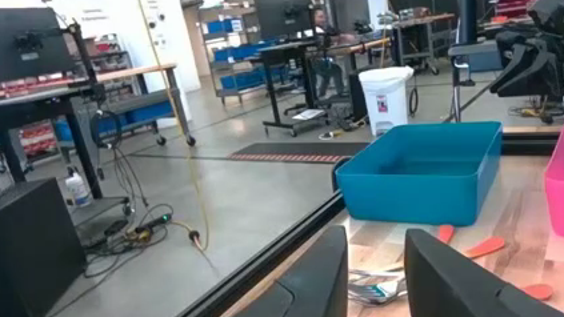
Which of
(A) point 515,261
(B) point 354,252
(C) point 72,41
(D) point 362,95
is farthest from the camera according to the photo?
(D) point 362,95

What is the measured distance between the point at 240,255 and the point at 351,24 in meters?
3.995

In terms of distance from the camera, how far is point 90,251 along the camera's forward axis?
9.610 ft

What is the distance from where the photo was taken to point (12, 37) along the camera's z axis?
282.1 cm

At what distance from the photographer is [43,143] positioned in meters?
4.811

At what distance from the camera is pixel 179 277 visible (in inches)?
93.11

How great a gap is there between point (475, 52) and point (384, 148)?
0.675 feet

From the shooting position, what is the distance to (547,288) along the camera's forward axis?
13.89 inches

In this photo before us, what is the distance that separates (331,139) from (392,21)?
188.8 centimetres

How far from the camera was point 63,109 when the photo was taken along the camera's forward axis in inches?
123.65

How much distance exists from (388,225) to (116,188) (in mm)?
3747

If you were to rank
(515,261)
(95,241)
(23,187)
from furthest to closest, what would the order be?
1. (95,241)
2. (23,187)
3. (515,261)

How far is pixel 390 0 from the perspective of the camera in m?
5.324

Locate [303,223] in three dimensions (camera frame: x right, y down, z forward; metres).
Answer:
(0.030, 0.084, 0.562)

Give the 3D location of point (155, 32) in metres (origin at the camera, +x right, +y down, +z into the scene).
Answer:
(-1.541, -1.561, 5.635)

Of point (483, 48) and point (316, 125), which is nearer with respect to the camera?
point (483, 48)

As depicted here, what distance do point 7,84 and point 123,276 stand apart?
1.457m

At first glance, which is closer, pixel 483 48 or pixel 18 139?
pixel 483 48

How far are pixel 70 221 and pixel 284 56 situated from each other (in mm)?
2949

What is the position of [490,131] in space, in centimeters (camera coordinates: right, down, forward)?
(33.8, -4.5, 66.4)

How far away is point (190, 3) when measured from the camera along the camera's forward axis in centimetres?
578.1

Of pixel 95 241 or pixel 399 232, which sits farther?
pixel 95 241

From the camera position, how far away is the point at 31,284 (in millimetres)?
2226
